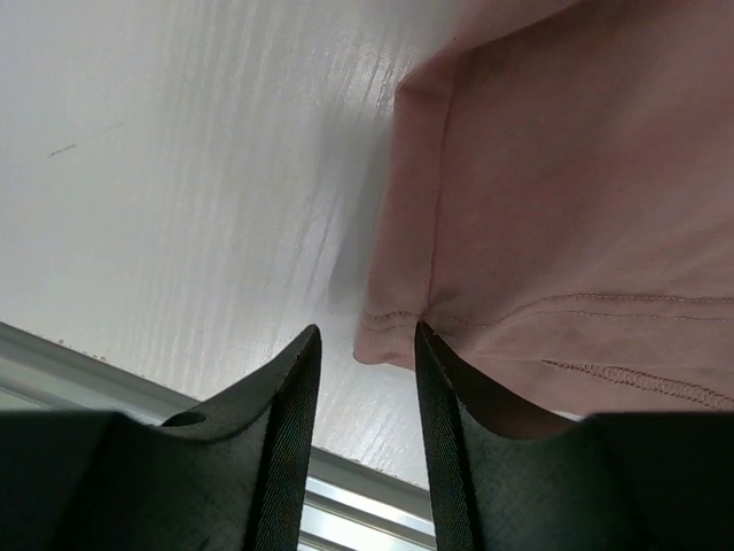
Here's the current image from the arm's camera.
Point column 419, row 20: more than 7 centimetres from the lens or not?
Yes.
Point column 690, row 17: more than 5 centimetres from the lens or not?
Yes.
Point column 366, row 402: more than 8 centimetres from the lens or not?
Yes.
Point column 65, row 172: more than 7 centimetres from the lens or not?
Yes.
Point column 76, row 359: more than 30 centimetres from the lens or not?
No.
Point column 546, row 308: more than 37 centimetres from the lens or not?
No.
